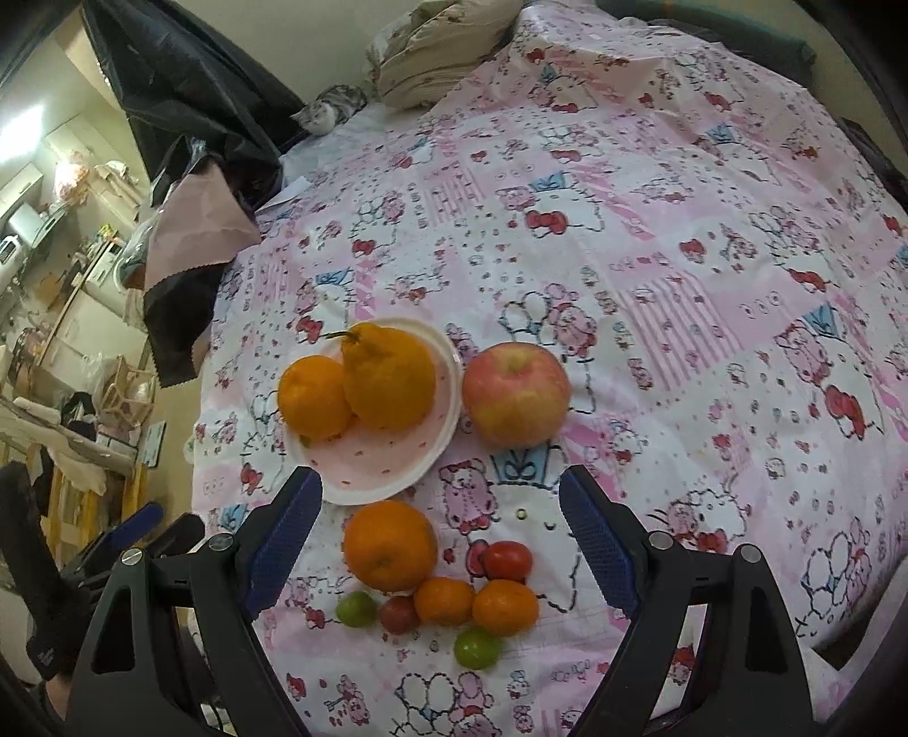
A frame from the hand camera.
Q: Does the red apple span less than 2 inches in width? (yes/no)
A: No
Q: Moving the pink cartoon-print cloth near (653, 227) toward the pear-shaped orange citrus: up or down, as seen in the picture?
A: down
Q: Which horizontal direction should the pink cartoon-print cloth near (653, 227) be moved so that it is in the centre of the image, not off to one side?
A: left
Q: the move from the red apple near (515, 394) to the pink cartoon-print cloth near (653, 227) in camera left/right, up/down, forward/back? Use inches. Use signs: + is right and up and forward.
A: 6.9, 6.7, 2.5
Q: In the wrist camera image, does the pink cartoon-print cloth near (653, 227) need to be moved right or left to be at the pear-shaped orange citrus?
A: left
